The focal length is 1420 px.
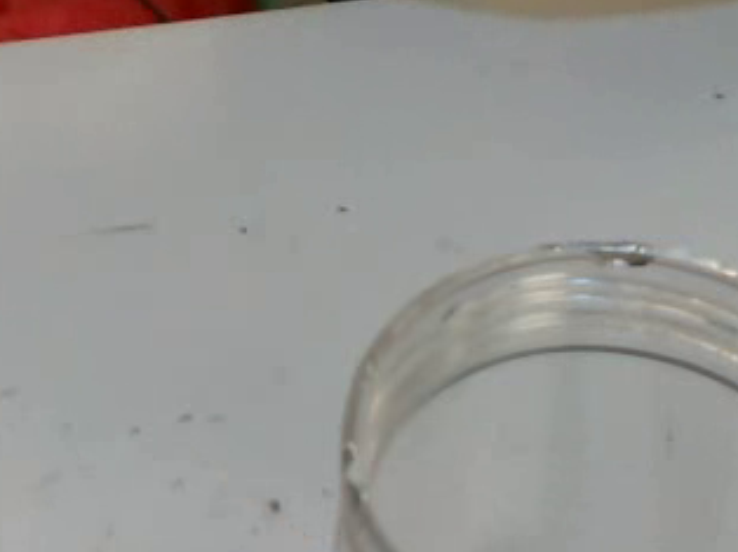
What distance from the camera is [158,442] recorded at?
48.3 centimetres

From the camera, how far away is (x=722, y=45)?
639 millimetres

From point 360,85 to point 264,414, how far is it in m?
0.210

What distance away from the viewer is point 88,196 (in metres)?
0.603

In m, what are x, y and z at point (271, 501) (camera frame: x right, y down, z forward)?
(-0.032, 0.073, 0.457)

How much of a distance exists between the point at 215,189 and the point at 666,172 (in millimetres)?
183

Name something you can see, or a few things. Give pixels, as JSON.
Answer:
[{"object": "clear open-topped jar", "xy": [626, 524]}]

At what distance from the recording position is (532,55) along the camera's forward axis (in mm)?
651

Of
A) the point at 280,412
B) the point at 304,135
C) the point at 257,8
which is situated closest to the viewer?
the point at 280,412

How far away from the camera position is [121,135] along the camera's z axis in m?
0.637

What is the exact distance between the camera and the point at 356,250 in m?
0.556

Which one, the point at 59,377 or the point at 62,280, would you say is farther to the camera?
the point at 62,280

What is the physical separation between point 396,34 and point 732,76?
0.155 m

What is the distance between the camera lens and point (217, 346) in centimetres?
52.0

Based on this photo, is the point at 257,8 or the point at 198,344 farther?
the point at 257,8

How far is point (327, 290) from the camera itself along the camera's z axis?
0.538 m

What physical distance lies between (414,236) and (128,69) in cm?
19.9

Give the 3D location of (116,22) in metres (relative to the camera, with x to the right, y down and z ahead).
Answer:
(-0.146, -0.146, 0.828)
